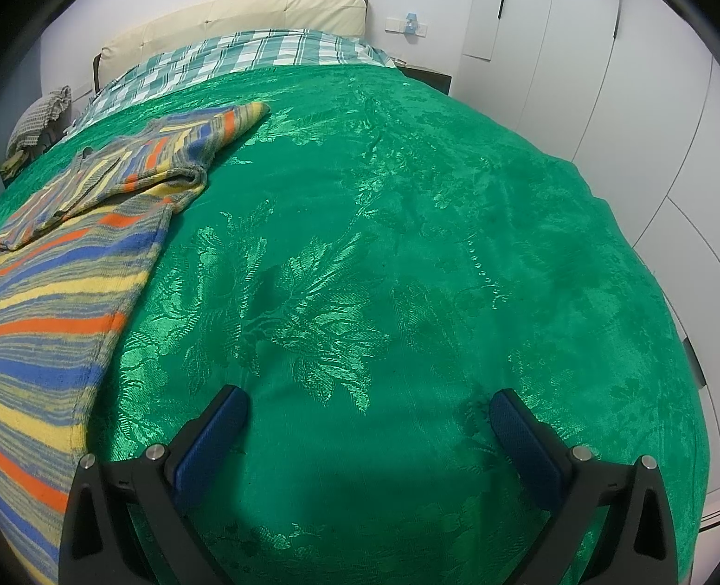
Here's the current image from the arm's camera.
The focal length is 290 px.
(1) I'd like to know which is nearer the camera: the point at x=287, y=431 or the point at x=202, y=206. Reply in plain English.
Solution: The point at x=287, y=431 is closer to the camera.
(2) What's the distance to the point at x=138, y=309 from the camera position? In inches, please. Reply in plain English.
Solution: I'd estimate 3.9 inches.
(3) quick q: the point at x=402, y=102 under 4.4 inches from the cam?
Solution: No.
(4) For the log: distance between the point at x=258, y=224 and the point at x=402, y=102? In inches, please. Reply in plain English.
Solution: My estimate is 9.6 inches.
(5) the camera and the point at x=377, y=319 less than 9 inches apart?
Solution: Yes.
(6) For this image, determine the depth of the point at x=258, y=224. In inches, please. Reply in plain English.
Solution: Maybe 5.1 inches.
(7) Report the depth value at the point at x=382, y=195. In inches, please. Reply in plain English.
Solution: Roughly 5.9 inches from the viewpoint.
